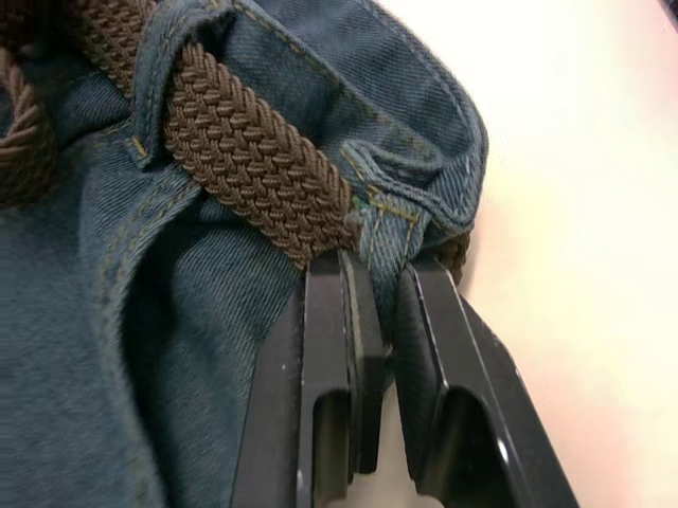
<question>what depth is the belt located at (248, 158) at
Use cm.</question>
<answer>About 9.2 cm from the camera.</answer>
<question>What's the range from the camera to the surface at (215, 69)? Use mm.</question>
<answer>About 92 mm.</answer>
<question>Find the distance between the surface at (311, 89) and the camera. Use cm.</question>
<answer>10.2 cm from the camera.</answer>
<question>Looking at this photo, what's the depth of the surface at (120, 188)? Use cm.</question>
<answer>That's 10.2 cm.</answer>
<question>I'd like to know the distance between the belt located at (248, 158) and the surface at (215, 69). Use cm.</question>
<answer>Around 2.1 cm, point to point.</answer>
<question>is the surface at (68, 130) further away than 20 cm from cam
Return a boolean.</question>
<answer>False</answer>
